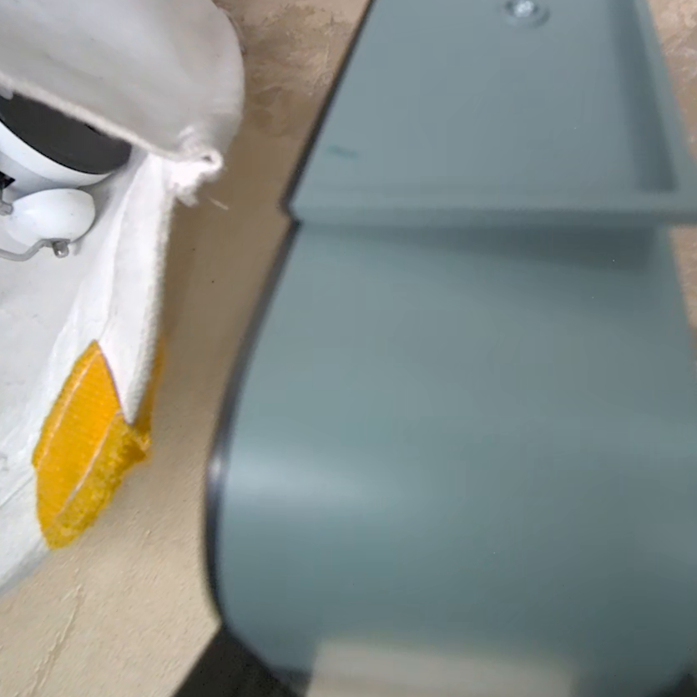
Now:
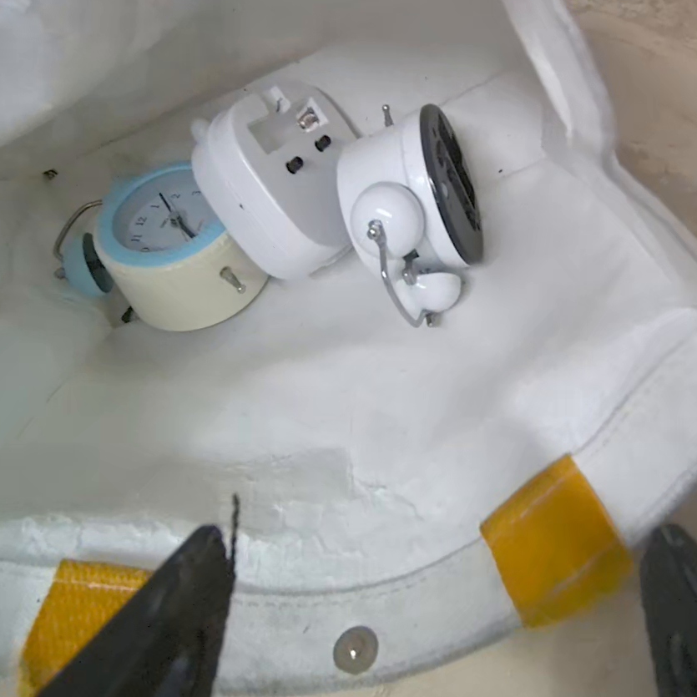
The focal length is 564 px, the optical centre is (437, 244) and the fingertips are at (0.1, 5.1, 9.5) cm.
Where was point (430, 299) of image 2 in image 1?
[43, 225]
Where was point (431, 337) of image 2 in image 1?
[67, 269]
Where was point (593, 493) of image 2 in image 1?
[107, 373]
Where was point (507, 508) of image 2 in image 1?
[49, 424]
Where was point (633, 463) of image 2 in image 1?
[128, 323]
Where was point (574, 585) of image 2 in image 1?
[87, 481]
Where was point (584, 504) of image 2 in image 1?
[99, 388]
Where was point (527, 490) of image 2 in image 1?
[62, 396]
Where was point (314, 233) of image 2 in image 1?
out of view
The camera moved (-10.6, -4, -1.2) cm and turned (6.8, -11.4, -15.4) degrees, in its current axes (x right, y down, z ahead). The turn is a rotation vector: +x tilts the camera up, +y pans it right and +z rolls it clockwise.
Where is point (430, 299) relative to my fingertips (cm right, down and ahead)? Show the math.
In image 1: (43, 225)
Lens distortion: small
Corrected for the turn = (43, 225) rotated by (-6.8, 11.4, 15.4) degrees = (200, 211)
Parallax in x = 200 − 430 = -230 px
Pixels from centre = 200 − 437 = -237 px
Depth = (focal length × move right − pixels from centre × move ahead) ÷ parallax = (564 × (-10.6) − (-237) × (-1.2)) ÷ (-230) = (-5978.4 − 284.4) ÷ (-230) = -6262.8 ÷ (-230) = 27.2 cm
Right of the camera ≈ -0.3 cm
Down from the camera ≈ 2.5 cm
Offset = (right, down, depth) − fingertips = (-0.3, 2.5, 27.2) − (0.1, 5.1, 9.5) = (-0.4, -2.6, 17.7) cm
Between the fingers? no
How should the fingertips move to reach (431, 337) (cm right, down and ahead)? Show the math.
In image 1: (67, 269)
Lens distortion: small
Corrected for the turn = (67, 269) rotated by (-6.8, 11.4, 15.4) degrees = (206, 254)
Parallax in x = 206 − 431 = -225 px
Pixels from centre = 206 − 437 = -231 px
Depth = (focal length × move right − pixels from centre × move ahead) ÷ parallax = (564 × (-10.6) − (-231) × (-1.2)) ÷ (-225) = (-5978.4 − 277.2) ÷ (-225) = -6255.6 ÷ (-225) = 27.8 cm
Right of the camera ≈ -0.3 cm
Down from the camera ≈ 4.3 cm
Offset = (right, down, depth) − fingertips = (-0.3, 4.3, 27.8) − (0.1, 5.1, 9.5) = (-0.4, -0.8, 18.3) cm
Between the fingers? no
